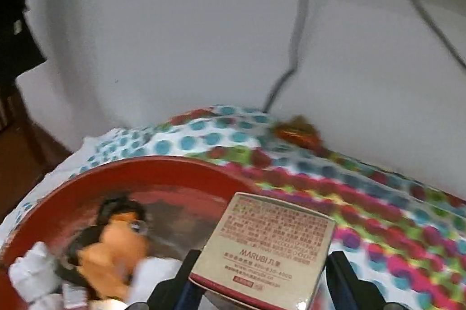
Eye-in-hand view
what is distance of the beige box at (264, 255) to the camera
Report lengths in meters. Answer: 0.096 m from the camera.
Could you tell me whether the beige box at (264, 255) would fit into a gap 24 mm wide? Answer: no
